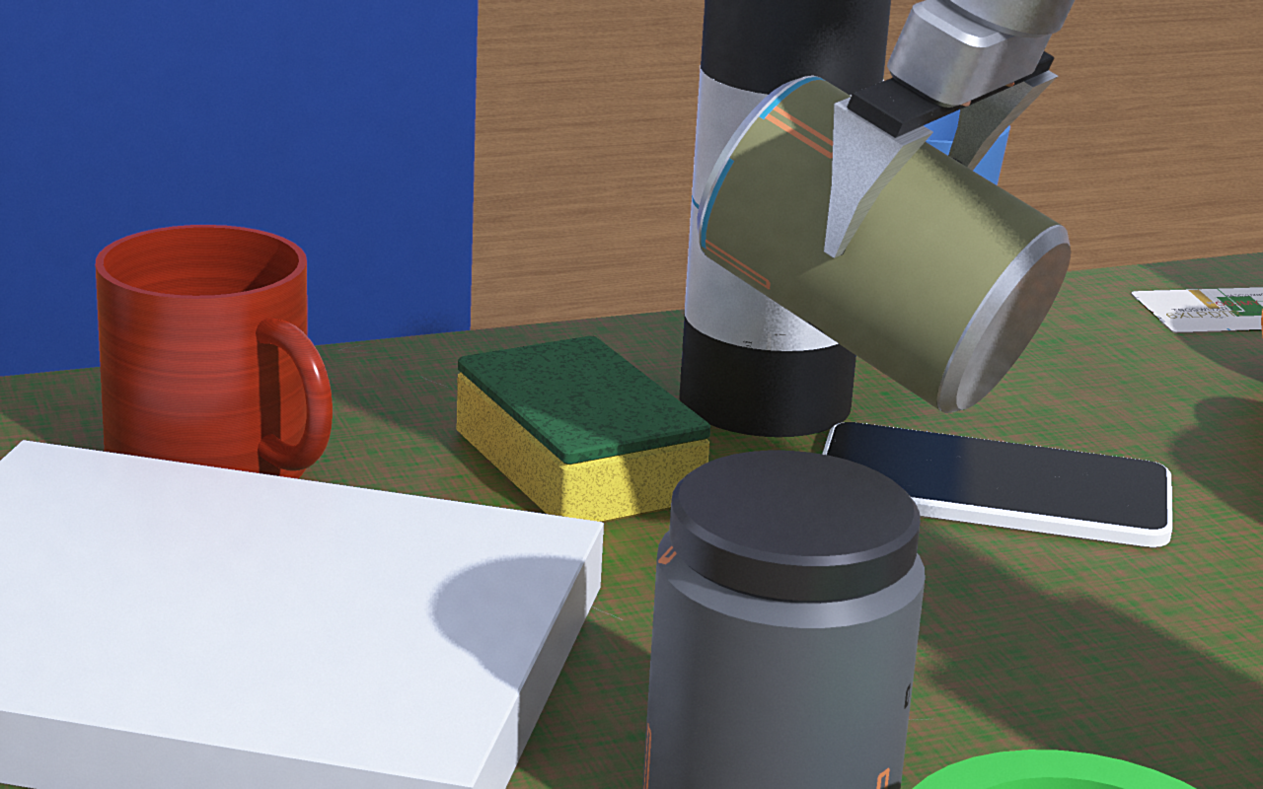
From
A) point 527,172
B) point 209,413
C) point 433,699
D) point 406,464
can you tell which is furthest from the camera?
point 527,172

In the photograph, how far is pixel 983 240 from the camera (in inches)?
29.25

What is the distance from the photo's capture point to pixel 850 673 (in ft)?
2.137

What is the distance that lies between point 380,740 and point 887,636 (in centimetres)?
15.9

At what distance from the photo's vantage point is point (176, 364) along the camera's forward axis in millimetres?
866

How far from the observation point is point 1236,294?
1160 mm

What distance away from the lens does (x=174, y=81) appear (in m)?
2.187

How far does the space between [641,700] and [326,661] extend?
11.1cm

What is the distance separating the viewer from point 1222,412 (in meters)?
1.024

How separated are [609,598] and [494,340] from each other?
246 millimetres

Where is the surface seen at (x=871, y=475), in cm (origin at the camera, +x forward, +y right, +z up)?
(68.8, 7.2, -2.4)

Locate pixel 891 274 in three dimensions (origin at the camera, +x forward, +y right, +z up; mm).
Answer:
(748, 85, 39)

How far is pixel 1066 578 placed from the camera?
34.34 inches

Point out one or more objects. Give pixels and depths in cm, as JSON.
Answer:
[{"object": "jar", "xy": [783, 627], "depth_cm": 64.2}, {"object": "can", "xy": [906, 266], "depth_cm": 74.6}]

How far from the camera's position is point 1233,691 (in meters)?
0.801

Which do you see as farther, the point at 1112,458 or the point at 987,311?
the point at 1112,458

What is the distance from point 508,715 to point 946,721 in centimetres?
15.7

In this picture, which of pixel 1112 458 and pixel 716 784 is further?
pixel 1112 458
